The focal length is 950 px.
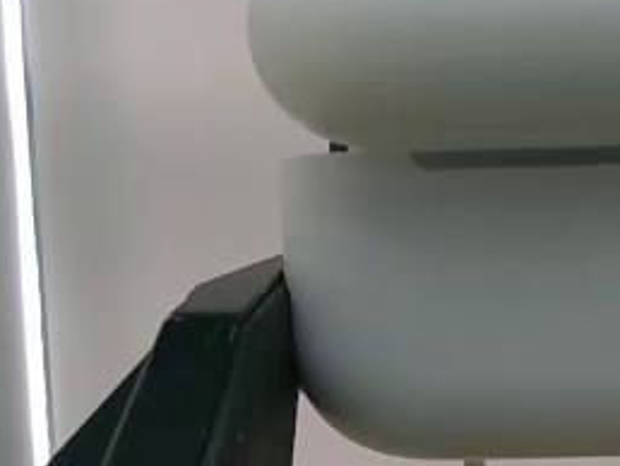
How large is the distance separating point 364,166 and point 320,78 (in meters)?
0.01

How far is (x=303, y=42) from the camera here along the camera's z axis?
0.08 meters

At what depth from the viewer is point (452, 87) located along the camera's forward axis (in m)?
0.08

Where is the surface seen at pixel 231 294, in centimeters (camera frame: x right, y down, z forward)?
(-0.7, 0.6, 8.9)

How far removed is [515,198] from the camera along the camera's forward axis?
85 mm

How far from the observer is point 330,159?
0.09 m

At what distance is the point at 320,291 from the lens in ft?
0.29

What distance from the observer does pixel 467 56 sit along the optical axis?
74 mm

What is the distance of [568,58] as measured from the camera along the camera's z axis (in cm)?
7.3

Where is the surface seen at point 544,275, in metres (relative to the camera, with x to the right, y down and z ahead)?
(0.022, 0.004, 0.085)

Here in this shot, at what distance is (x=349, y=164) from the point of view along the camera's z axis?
0.287 ft

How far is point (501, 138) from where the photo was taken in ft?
0.27

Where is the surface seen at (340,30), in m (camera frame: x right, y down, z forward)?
(0.003, -0.016, 0.075)
